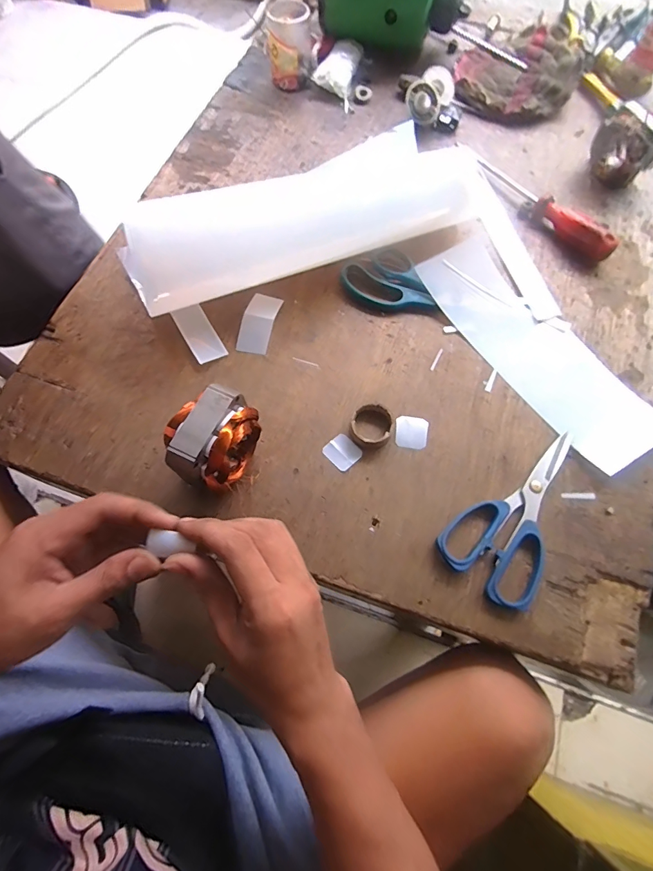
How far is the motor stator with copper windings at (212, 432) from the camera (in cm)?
34.7
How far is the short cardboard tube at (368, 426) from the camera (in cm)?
39.4
